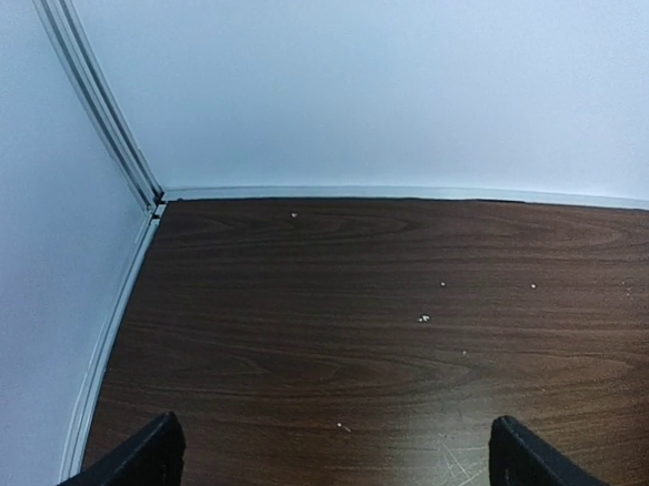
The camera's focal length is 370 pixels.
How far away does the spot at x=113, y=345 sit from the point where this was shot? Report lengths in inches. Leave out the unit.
15.4
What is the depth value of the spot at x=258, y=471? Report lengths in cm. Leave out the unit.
29.9
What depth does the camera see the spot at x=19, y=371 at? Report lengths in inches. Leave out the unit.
11.4
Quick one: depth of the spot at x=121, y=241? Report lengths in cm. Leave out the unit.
49.3
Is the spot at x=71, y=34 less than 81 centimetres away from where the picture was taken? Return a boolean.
True
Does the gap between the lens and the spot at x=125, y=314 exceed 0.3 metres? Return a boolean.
True
